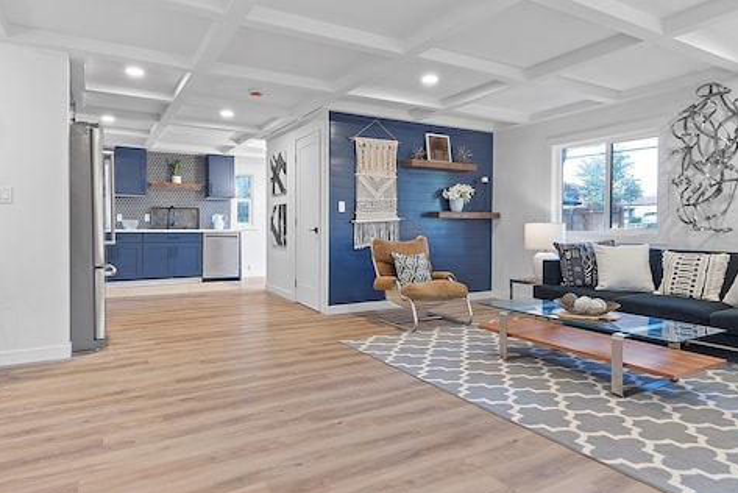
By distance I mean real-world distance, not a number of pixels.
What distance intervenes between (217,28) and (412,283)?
2.92 metres

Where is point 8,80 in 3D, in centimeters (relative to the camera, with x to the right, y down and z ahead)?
(-261, -121, 336)

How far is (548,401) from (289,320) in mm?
2997

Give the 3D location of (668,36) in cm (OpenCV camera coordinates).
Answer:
(211, -148, 334)

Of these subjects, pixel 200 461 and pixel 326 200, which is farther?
pixel 326 200

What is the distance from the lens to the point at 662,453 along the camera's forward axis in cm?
221

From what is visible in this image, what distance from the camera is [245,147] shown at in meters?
8.48

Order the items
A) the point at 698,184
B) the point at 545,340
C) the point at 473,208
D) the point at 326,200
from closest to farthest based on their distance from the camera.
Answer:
the point at 545,340, the point at 698,184, the point at 326,200, the point at 473,208

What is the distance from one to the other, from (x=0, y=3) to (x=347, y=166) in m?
3.49

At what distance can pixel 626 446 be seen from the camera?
2278 millimetres

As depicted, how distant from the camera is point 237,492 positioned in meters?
1.88

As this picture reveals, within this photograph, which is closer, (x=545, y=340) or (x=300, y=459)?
(x=300, y=459)

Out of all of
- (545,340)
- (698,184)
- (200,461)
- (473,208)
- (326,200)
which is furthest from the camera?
(473,208)

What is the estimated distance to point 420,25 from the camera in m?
3.37

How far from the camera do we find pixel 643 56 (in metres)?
4.07

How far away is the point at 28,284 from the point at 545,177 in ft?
18.2

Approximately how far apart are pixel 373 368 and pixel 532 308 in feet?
4.37

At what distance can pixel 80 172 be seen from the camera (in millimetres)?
3843

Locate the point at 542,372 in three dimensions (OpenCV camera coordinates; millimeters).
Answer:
(1196, 860, 3388)

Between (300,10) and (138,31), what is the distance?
129 centimetres

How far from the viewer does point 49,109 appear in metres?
3.52

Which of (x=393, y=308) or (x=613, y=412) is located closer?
(x=613, y=412)

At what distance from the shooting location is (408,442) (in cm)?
232
